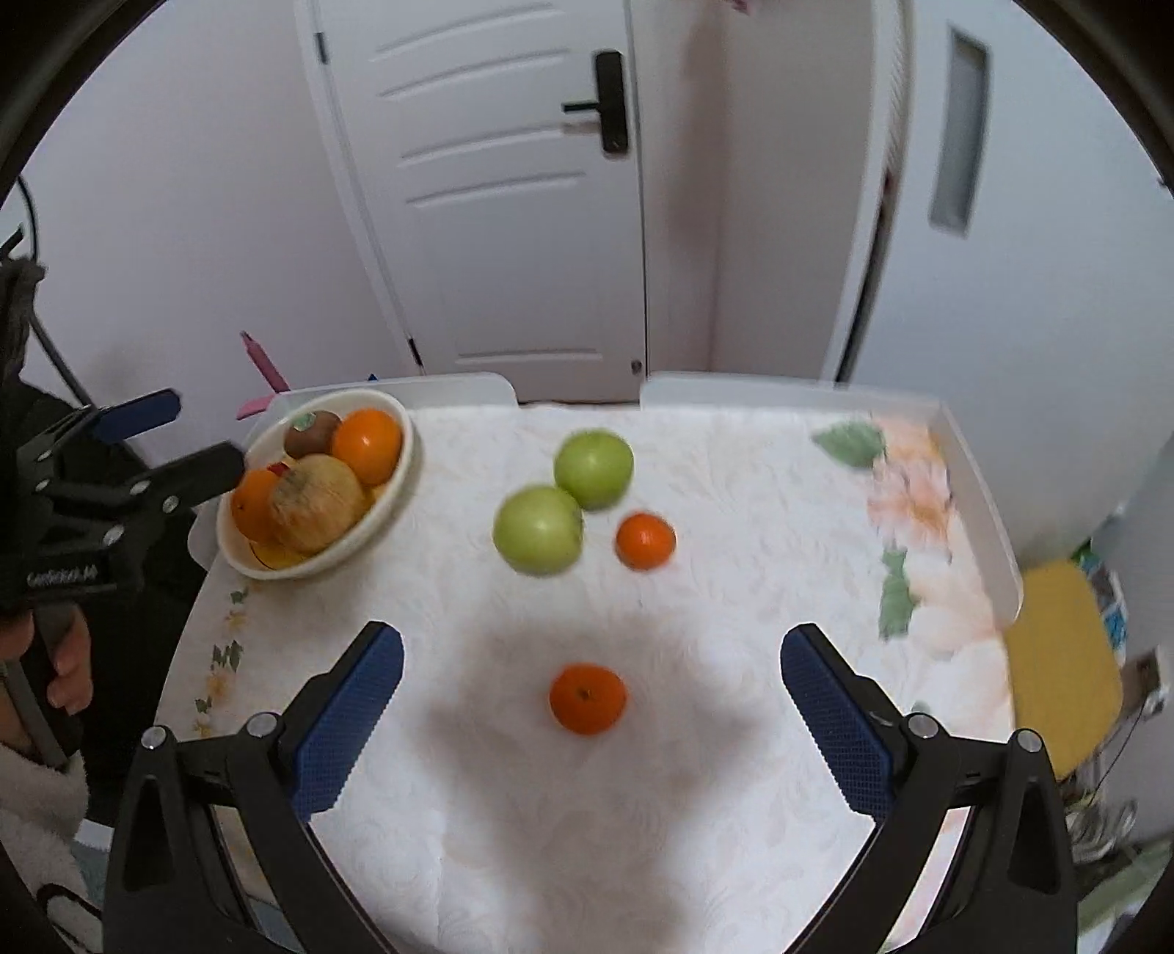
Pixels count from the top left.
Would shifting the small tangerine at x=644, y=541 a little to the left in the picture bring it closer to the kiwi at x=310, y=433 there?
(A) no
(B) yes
B
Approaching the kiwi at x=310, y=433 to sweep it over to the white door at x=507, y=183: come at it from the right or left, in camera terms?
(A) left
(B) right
A
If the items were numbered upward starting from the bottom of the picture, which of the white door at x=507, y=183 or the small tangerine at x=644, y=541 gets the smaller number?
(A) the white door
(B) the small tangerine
B
